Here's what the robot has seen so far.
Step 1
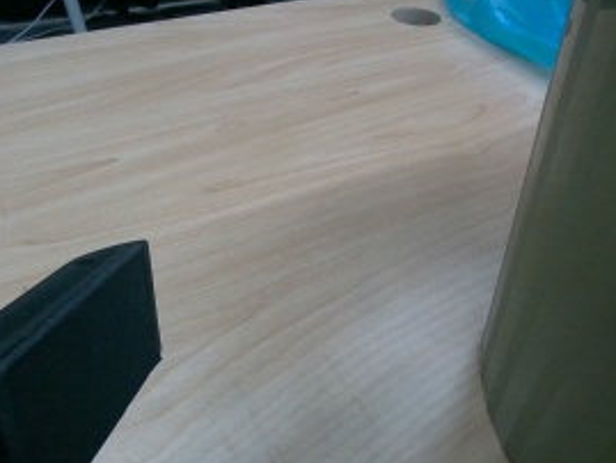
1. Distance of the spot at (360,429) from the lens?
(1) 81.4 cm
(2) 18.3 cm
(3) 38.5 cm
(2)
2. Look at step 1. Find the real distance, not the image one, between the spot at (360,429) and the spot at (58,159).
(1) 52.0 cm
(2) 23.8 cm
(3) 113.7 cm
(2)
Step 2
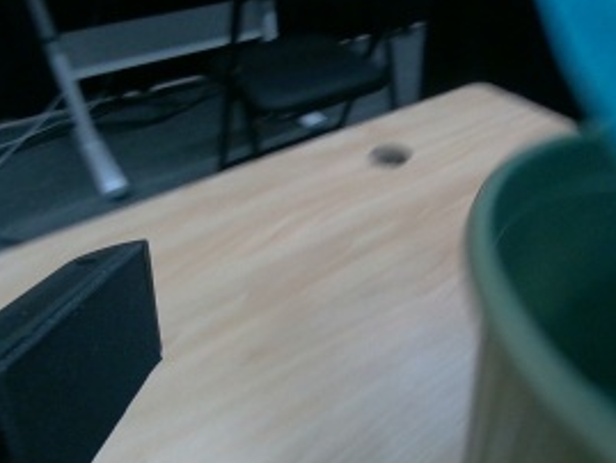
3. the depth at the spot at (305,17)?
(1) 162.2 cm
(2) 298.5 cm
(1)
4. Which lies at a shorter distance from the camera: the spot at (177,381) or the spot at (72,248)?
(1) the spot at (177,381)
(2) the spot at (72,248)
(1)
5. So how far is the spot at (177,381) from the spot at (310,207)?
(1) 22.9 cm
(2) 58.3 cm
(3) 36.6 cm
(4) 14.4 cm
(1)
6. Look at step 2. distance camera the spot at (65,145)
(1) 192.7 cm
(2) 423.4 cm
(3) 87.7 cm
(1)
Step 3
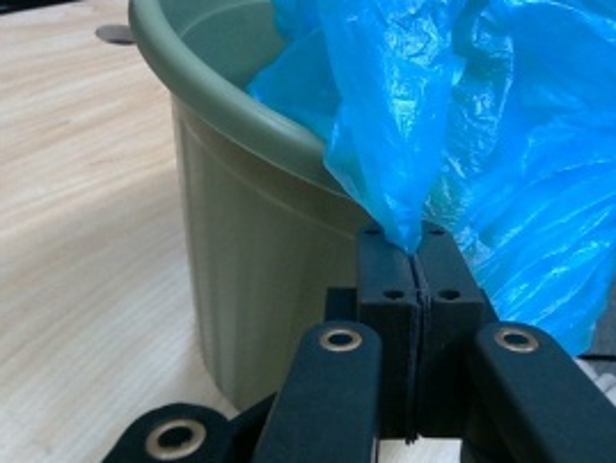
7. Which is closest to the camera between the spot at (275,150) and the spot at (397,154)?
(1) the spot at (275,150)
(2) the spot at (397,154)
(2)
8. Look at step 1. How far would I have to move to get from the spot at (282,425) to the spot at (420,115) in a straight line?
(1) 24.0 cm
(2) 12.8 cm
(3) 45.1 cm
(1)
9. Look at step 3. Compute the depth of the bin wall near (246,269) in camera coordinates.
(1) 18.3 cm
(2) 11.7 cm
(1)
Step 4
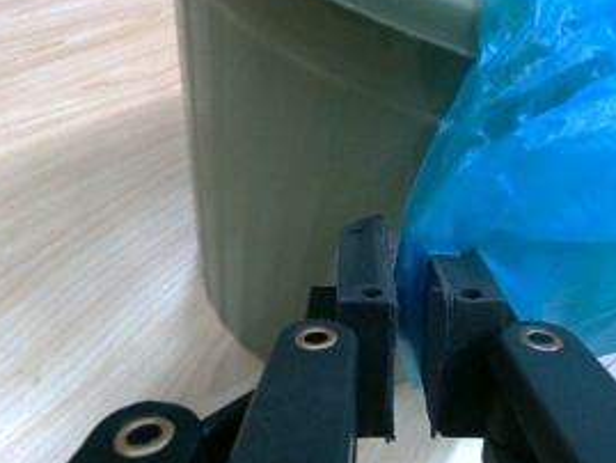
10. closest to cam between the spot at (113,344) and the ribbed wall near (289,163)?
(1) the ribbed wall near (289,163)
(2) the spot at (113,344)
(1)
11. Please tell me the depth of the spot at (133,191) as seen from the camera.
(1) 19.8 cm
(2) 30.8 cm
(2)
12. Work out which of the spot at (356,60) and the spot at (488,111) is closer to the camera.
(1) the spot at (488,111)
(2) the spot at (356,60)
(1)
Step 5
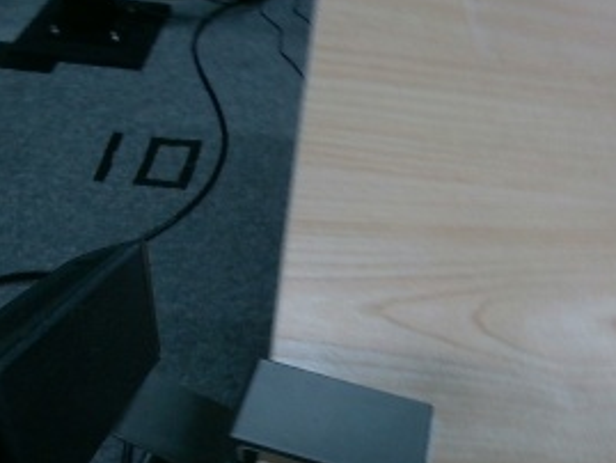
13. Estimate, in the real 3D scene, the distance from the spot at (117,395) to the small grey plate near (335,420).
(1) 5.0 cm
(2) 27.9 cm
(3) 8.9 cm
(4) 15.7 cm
(1)
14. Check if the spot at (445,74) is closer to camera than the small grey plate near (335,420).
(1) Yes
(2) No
(2)
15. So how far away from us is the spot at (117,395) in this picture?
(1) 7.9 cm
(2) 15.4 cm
(1)
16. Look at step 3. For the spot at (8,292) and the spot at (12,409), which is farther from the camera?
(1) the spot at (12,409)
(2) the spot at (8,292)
(2)
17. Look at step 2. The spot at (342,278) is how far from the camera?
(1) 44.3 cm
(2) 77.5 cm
(1)
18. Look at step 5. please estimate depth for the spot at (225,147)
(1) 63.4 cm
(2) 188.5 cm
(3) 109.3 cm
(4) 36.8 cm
(3)
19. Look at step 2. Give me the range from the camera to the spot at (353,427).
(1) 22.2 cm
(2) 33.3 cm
(2)
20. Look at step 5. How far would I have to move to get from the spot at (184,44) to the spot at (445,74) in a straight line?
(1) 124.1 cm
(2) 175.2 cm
(1)
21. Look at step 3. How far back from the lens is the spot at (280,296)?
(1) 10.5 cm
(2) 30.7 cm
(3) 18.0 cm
(3)
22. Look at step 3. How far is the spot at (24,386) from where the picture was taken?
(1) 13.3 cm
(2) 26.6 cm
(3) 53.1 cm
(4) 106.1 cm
(2)
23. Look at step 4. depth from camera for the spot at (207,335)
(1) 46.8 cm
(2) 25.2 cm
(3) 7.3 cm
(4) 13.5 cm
(2)
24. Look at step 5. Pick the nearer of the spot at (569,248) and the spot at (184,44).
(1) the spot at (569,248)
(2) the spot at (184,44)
(1)
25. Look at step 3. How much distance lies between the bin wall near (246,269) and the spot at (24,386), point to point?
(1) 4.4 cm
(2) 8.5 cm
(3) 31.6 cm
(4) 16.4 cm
(4)
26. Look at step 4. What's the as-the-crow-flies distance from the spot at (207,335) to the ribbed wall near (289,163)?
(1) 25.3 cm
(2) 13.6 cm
(2)
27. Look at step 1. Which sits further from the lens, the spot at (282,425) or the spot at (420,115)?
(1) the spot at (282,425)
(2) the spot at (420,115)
(2)
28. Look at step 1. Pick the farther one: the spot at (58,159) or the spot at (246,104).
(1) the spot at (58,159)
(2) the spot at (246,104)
(2)
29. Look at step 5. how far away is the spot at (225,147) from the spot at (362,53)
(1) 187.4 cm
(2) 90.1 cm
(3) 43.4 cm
(2)
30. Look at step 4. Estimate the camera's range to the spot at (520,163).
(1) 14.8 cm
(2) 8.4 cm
(2)
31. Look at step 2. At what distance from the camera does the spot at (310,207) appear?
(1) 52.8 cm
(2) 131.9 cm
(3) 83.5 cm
(1)
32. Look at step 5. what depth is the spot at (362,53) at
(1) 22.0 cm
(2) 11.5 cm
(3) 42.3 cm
(1)
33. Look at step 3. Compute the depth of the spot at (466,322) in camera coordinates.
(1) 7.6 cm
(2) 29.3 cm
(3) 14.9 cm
(1)
